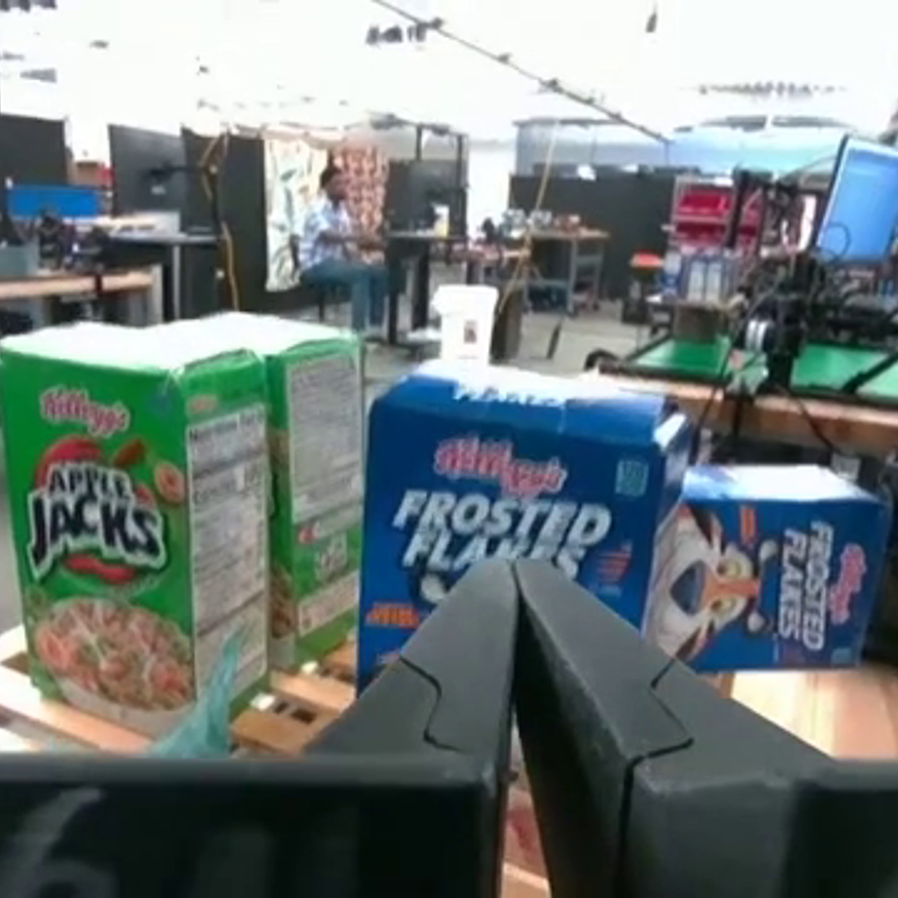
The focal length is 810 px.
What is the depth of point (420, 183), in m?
5.462
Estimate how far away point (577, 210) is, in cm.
546.9
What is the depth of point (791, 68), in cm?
504.0
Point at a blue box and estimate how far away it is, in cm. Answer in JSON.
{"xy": [525, 462], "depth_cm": 19.1}
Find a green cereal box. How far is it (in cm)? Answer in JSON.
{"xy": [130, 407], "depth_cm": 23.2}
